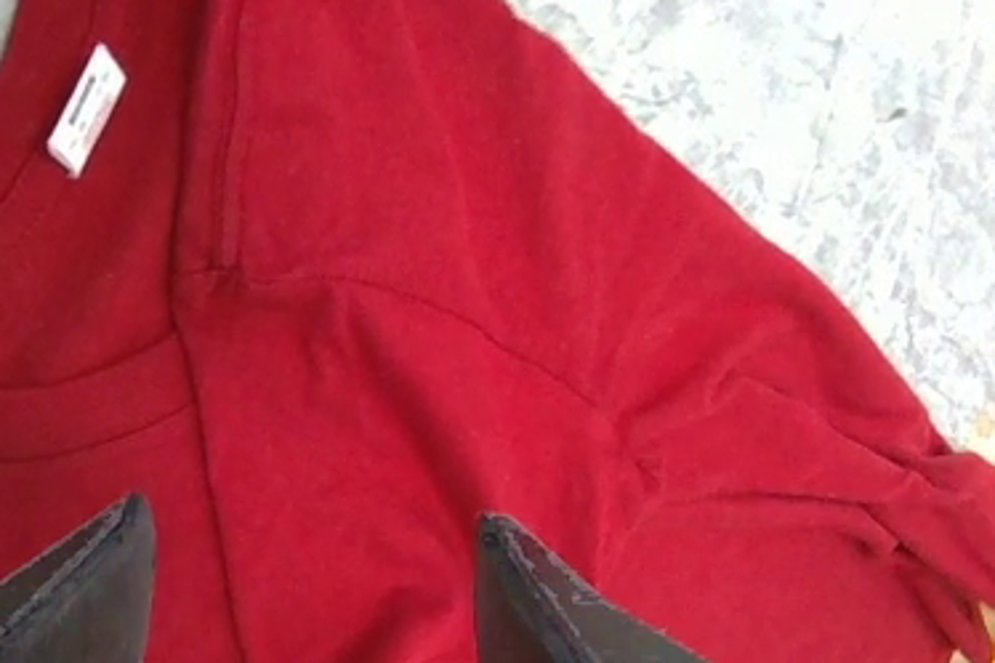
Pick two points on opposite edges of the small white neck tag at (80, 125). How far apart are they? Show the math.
Real size ~ 2.8 cm
Opposite edges: (61, 164), (114, 59)
Size in the image = sqrt((114 - 61)**2 + (164 - 59)**2) = 118 px
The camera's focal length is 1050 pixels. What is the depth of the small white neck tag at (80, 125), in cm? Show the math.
Depth = focal length * real size / size in the image = 1050 * 2.8 / 118 = 24.9 cm
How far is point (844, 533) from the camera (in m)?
0.517
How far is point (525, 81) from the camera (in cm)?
31.9
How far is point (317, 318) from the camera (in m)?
0.293
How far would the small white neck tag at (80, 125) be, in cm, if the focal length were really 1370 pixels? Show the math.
Depth = focal length * real size / size in the image = 1370 * 2.8 / 118 = 32.5 cm
